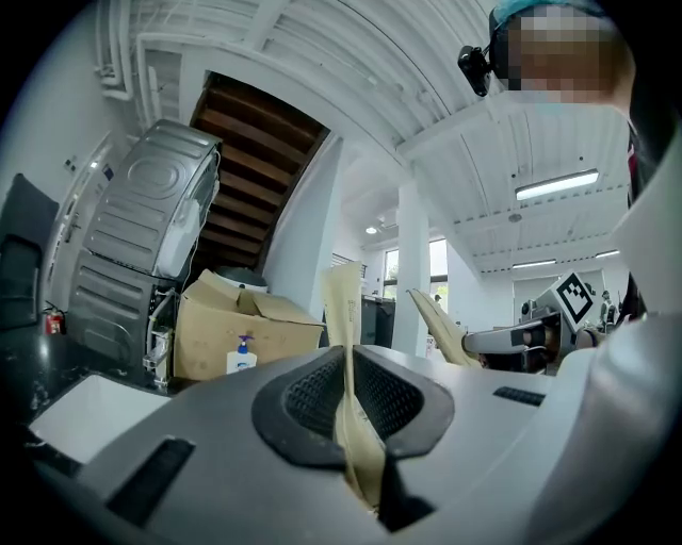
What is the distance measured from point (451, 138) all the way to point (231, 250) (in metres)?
2.931

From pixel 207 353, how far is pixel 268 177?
1.680 meters

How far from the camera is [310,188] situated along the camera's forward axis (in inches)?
59.34

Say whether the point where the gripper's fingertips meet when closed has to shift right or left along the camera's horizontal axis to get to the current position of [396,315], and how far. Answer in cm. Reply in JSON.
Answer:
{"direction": "right", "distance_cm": 48.0}

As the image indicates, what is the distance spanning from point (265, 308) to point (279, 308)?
7.9cm

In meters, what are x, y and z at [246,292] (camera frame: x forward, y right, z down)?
(0.938, -0.615, 0.143)

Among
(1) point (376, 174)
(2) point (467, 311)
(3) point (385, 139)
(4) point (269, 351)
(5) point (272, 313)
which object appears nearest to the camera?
(4) point (269, 351)

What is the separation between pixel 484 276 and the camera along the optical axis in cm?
453.5

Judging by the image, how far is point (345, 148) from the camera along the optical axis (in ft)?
4.083

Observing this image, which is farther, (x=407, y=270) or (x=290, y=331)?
(x=407, y=270)

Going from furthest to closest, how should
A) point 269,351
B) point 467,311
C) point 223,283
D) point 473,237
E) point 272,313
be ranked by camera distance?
point 467,311, point 473,237, point 223,283, point 272,313, point 269,351

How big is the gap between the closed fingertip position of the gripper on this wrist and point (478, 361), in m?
0.187

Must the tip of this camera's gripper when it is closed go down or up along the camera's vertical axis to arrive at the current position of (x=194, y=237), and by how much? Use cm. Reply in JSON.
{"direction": "up", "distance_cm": 25.8}

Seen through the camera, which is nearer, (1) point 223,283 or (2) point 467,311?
(1) point 223,283

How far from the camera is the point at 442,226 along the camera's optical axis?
234.6 centimetres

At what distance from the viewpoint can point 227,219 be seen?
5.604 feet

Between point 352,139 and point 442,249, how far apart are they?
5711 millimetres

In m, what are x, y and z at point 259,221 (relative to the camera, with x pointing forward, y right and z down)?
(1.841, -1.041, -0.602)

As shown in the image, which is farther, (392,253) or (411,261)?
(392,253)

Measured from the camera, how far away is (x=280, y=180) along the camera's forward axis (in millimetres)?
1525

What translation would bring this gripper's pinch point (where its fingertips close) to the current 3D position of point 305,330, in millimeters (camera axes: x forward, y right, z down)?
(493, -155, 186)

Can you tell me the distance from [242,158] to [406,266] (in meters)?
1.930

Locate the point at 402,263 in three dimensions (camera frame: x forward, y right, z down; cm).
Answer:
(147.6, 56.6, -6.2)

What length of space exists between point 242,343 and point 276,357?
0.158 m

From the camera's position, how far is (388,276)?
19.764ft

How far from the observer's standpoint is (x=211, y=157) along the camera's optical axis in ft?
2.144

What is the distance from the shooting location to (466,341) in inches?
6.37
